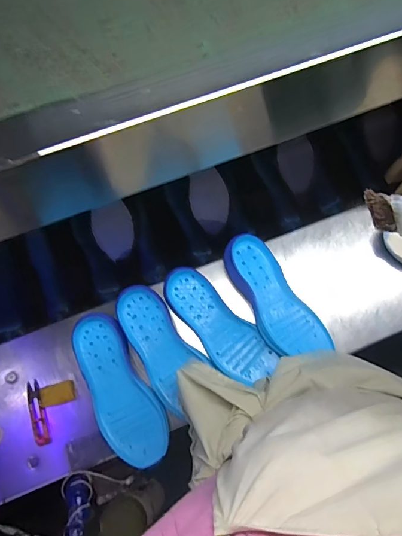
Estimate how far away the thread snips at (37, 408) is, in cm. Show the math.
Opposite edges: (29, 382), (42, 446)
Real size ≈ 10.5 cm
Size in pixels = √((42 - 29)² + (446 - 382)²) = 65 px
Focal length ≈ 380 px
Distance from the camera = focal length × real size / size in pixels = 380 × 10.5 / 65 = 61.4 cm
